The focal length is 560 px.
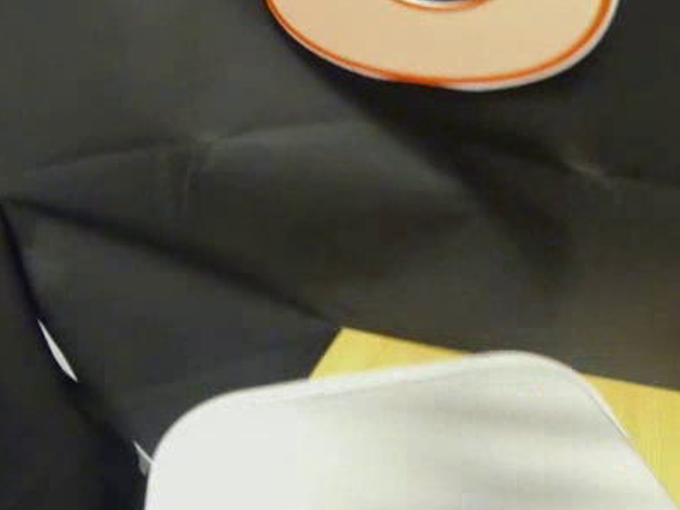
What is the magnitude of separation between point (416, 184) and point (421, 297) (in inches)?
6.83

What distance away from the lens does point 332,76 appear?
0.446 m

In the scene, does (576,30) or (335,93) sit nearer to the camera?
(576,30)

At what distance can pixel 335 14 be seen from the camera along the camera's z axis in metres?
0.403

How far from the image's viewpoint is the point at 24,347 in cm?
61.8

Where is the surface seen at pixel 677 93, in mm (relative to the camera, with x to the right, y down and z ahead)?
(220, -139, 315)

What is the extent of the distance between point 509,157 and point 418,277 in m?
0.205

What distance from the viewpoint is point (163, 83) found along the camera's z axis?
1.614 ft

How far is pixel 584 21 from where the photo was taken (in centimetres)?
31.3

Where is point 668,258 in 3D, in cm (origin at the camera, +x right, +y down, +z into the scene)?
(27.9, -0.5, 41.2)

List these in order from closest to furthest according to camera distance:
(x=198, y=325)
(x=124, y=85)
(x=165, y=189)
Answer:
(x=124, y=85) → (x=165, y=189) → (x=198, y=325)

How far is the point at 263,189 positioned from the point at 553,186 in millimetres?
276

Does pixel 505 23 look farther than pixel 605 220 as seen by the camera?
No

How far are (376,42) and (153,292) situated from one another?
0.431m

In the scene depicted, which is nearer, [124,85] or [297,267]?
[124,85]

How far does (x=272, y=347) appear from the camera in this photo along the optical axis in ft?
2.345

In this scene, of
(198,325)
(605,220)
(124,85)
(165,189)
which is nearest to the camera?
(605,220)

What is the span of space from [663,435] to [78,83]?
0.768 m

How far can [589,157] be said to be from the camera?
38.3 cm

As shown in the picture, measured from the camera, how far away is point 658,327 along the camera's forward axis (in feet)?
1.563

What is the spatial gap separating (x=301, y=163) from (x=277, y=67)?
0.107 meters

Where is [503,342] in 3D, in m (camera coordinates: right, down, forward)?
(0.190, 0.115, 0.610)

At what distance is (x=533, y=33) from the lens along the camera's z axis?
0.338 metres
